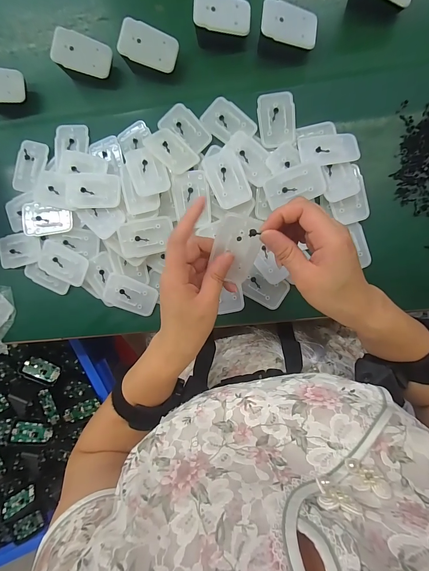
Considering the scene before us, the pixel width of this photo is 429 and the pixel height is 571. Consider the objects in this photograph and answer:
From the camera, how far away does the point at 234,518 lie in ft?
0.549

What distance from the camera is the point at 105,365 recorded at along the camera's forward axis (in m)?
0.550

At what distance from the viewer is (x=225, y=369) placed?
37.5 centimetres

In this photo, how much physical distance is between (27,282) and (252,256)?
0.323 metres

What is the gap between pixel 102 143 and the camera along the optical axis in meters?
0.371

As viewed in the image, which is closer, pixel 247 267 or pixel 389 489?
pixel 389 489

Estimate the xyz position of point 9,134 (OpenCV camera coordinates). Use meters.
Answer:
(-0.276, -0.204, 0.378)

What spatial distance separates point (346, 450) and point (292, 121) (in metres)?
0.355

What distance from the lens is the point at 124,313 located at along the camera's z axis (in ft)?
1.273

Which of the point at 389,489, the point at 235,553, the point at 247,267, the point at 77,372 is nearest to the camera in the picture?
the point at 235,553

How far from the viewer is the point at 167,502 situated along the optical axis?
0.187m

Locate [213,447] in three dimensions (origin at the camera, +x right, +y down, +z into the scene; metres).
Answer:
(-0.001, 0.125, 0.216)

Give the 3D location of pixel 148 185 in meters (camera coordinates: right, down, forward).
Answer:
(-0.081, -0.121, 0.340)

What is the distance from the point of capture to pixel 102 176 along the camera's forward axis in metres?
0.355

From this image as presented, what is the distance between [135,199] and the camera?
0.347 m

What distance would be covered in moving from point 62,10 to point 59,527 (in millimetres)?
591

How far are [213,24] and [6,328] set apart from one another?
47.4cm

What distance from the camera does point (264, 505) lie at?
16.9 cm

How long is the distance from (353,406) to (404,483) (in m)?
0.051

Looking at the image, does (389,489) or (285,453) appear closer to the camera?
(389,489)

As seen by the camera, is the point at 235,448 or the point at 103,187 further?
the point at 103,187

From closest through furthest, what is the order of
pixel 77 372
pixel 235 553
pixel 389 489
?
pixel 235 553
pixel 389 489
pixel 77 372

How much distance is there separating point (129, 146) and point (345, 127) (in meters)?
0.276
